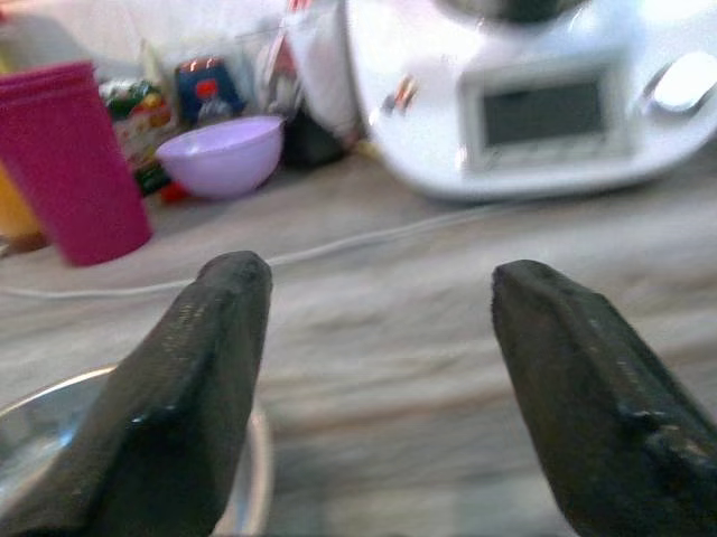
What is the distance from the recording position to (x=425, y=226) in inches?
13.21

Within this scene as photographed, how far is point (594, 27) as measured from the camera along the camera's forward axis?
312 millimetres

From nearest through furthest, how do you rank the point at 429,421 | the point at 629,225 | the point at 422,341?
the point at 429,421 → the point at 422,341 → the point at 629,225

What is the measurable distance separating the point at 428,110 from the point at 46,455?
0.992ft

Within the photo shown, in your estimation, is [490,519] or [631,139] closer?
[490,519]

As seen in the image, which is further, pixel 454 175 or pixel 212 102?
pixel 212 102

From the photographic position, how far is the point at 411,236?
0.326 metres

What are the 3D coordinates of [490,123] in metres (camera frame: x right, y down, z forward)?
(0.091, -0.098, 0.318)

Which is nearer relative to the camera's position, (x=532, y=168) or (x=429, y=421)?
(x=429, y=421)

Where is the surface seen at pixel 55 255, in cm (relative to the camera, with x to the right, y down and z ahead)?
(-29.2, -0.7, 43.0)

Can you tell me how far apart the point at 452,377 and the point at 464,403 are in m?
0.016

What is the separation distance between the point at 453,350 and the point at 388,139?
0.597ft

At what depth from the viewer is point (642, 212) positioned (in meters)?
0.297

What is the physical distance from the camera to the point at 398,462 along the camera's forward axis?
0.168 metres

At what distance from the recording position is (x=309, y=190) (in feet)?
1.477

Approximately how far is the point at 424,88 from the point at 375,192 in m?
0.106

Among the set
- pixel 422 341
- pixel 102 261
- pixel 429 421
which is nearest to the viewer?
pixel 429 421

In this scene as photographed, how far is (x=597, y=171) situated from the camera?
295 mm

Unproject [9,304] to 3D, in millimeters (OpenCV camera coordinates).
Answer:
(-274, 33, 351)

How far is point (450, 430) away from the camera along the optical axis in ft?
0.579

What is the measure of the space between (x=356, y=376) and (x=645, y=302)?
0.145 m

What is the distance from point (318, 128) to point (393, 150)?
0.202 meters

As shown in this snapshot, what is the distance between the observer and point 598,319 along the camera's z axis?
0.070 meters
